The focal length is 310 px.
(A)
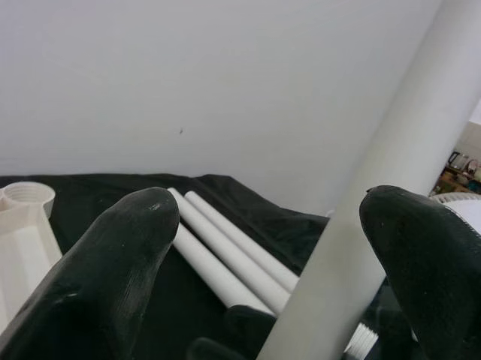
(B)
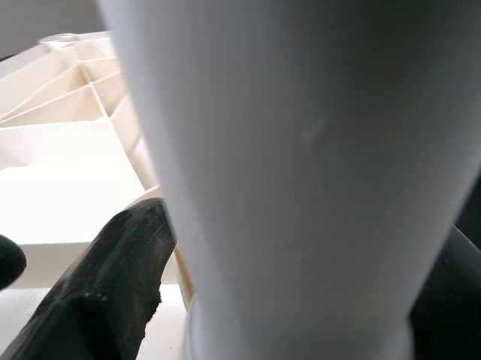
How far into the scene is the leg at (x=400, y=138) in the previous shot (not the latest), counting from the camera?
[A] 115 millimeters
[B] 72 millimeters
A
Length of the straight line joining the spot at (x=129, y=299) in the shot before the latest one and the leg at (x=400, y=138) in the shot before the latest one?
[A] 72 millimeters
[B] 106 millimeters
B
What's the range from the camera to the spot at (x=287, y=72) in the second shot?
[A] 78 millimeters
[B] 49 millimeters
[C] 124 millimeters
A
